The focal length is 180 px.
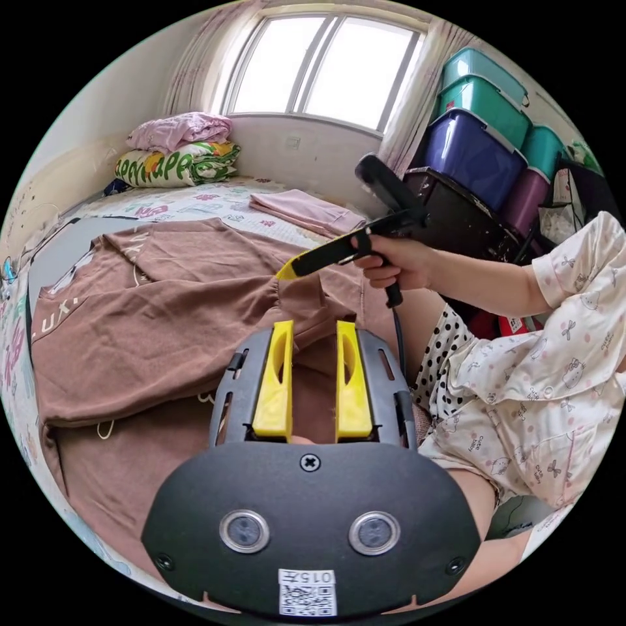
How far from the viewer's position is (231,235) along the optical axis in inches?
20.01

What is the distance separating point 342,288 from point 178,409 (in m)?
0.43

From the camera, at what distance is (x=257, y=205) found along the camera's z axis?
0.82m

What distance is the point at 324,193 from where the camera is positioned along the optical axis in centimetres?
160.7

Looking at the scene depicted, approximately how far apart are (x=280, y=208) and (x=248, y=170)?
1440mm

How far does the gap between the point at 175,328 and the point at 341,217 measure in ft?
3.12

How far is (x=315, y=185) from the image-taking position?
1573mm

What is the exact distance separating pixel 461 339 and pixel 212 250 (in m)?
0.80

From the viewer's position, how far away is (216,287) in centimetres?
33.3

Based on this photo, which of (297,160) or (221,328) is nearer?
(221,328)

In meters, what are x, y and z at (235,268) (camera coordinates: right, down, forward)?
(-0.197, -0.124, 0.420)

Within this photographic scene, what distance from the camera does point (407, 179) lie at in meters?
1.00

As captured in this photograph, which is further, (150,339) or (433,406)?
(433,406)

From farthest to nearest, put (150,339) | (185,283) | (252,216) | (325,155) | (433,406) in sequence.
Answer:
1. (325,155)
2. (252,216)
3. (433,406)
4. (185,283)
5. (150,339)

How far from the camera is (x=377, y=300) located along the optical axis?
18.78 inches

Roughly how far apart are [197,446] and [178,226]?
66.5 cm

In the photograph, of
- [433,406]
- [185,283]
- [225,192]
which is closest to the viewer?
[185,283]

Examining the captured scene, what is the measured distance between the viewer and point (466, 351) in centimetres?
45.2

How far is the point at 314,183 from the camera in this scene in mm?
1561

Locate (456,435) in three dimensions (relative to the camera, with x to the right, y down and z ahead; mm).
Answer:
(382, 312, 340)

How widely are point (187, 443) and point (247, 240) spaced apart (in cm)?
50.9

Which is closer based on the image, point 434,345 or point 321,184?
point 434,345

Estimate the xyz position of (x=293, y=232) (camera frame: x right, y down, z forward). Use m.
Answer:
(-0.088, -0.354, 0.699)
